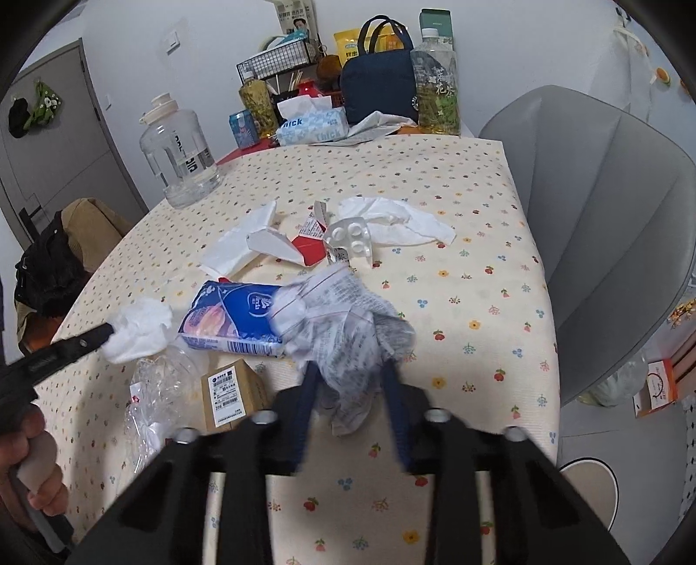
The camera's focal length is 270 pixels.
depth offset pixel (249, 200) relative to pixel (220, 389): 8 inches
est. distance pixel (176, 220) to pixel (220, 389): 15 inches
more distant: pixel (415, 504) or pixel (258, 387): Pixel (258, 387)
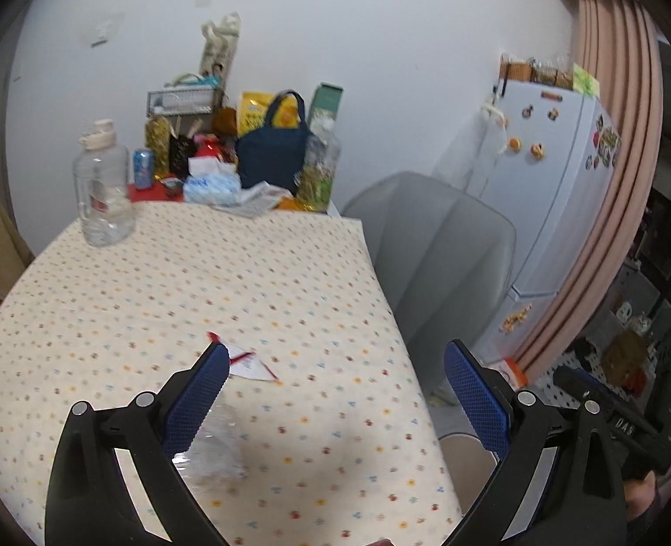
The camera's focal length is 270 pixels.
depth offset pixel (271, 52) relative to pixel (471, 389): 25 inches
est. distance pixel (439, 173) to pixel (271, 52): 35 inches
more distant: pixel (395, 386) or pixel (439, 173): Pixel (439, 173)
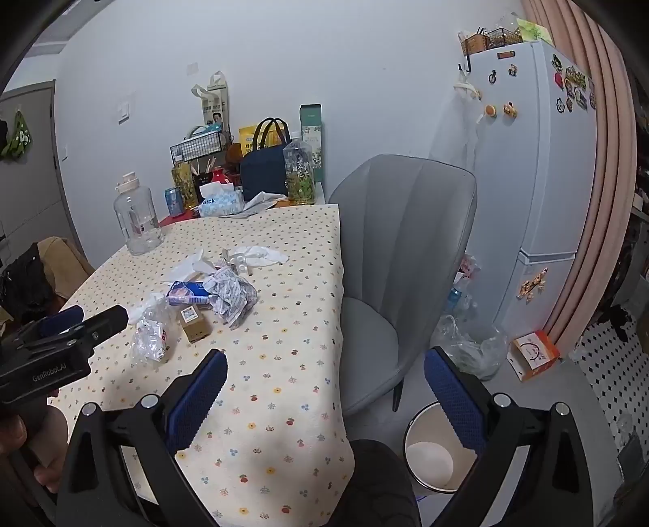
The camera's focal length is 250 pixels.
est. distance pixel (530, 345) to pixel (501, 148): 37 inches
more distant: pixel (125, 387) or pixel (188, 456): Pixel (125, 387)
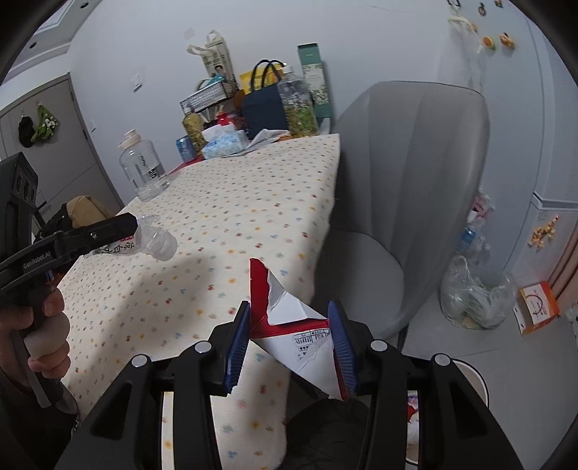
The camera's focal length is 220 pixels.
est. distance pixel (442, 197) to pixel (301, 197): 10 inches
more distant: pixel (298, 405) or pixel (301, 197): Pixel (298, 405)
